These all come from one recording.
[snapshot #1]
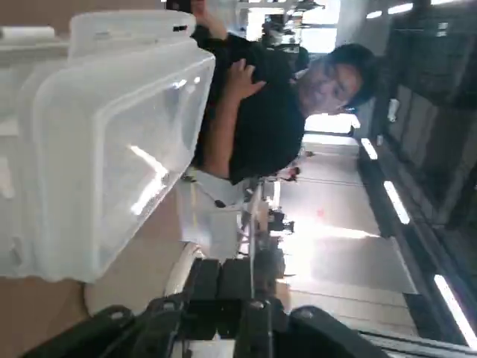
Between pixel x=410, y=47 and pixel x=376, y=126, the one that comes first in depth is pixel x=410, y=47.
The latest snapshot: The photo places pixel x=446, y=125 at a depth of 4.1 m.
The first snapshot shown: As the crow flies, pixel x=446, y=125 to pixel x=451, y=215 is 1.3 m.
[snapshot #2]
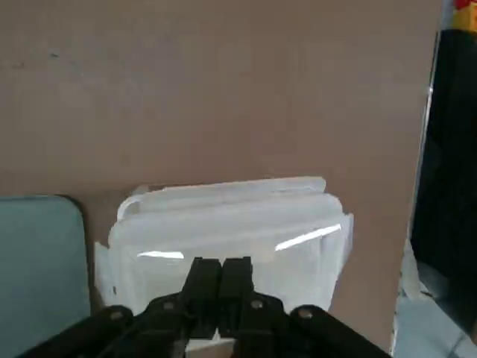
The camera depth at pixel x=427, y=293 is 0.8 m.
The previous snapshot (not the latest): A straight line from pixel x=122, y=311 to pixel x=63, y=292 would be 0.3 m long.
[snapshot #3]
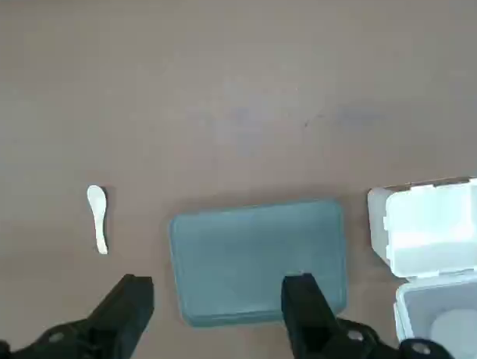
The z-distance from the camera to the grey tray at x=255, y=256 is 0.6 m.
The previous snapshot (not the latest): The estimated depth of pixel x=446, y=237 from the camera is 0.7 m.
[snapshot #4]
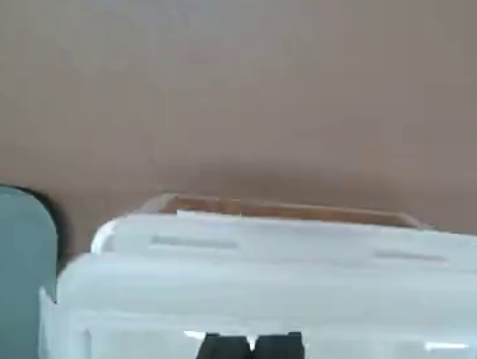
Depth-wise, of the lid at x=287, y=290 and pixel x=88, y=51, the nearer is the lid at x=287, y=290.
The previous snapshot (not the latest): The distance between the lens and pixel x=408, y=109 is 0.6 m.
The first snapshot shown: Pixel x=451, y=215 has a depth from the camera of 3.8 m.
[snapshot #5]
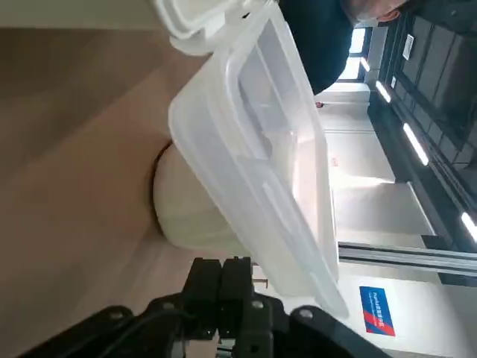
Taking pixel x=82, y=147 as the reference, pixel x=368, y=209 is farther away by 4.6 m.
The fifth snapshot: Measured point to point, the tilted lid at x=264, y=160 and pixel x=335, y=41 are 0.9 m apart.
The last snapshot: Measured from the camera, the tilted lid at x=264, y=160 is 0.1 m away.
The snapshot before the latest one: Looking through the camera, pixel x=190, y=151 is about 0.4 m away.
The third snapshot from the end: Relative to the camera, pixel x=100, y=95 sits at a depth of 0.6 m.
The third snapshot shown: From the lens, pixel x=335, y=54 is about 0.6 m away.
